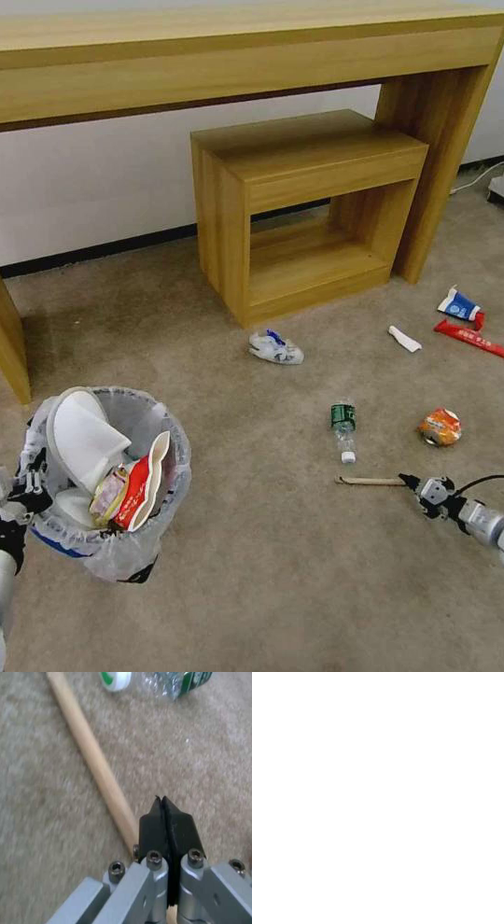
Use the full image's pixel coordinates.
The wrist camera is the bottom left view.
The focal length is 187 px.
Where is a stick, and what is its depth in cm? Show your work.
Position in the image: (91, 757)
Edges: (86, 765), (104, 756)
Span in the image = sqrt((104 - 86)^2 + (765 - 756)^2) = 20 px
Actual span ≈ 1.6 cm
Distance from the camera = focal length * actual span / span in the image = 187 * 1.6 / 20 = 15.0 cm
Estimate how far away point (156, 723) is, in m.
0.225
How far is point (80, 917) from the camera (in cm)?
6.2
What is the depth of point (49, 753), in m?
0.145
